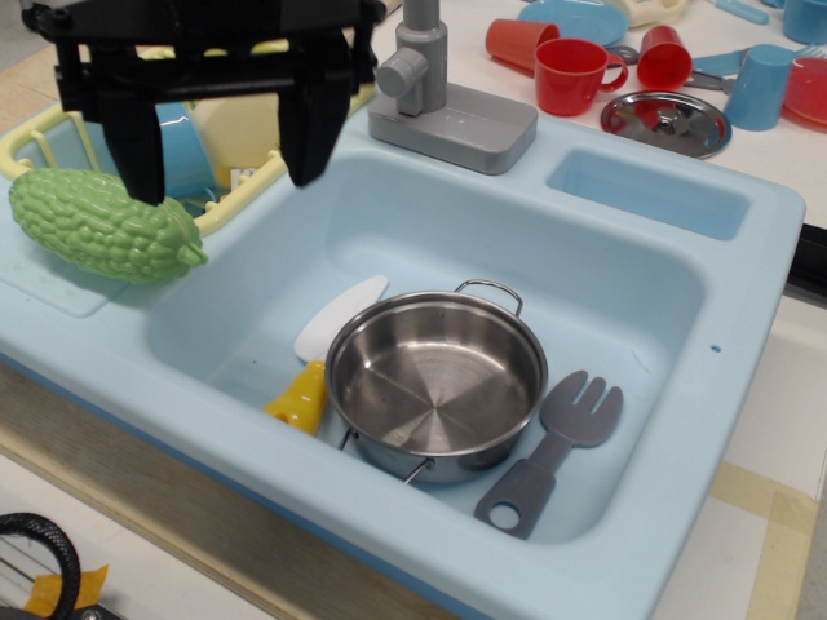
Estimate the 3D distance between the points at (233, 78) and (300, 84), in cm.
2.3
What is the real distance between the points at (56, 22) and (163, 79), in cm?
3.3
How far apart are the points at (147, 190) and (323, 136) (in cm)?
6.2
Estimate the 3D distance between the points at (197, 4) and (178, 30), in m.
0.013
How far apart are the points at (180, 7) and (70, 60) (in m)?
0.036
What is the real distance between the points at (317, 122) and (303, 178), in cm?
2.9
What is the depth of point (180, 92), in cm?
24.6
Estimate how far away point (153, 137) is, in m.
0.245
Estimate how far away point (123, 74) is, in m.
0.232
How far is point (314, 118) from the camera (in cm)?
26.3
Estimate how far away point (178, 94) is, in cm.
24.7
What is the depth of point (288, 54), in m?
0.258
